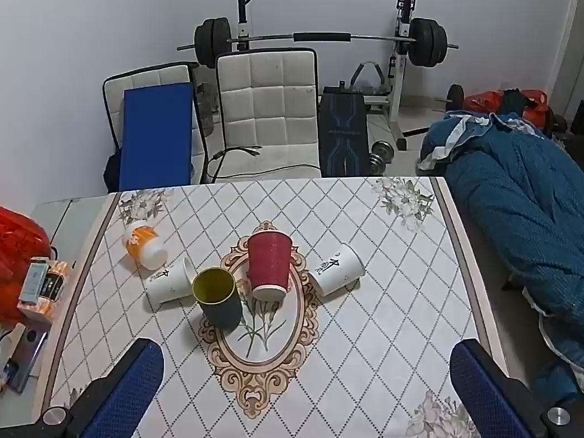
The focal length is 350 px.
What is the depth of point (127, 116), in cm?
122.3
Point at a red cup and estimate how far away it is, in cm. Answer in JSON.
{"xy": [269, 247], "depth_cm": 63.5}
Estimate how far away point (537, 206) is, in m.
1.294
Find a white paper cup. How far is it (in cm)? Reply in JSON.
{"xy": [344, 267], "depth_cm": 62.4}
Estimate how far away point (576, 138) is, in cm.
230.1
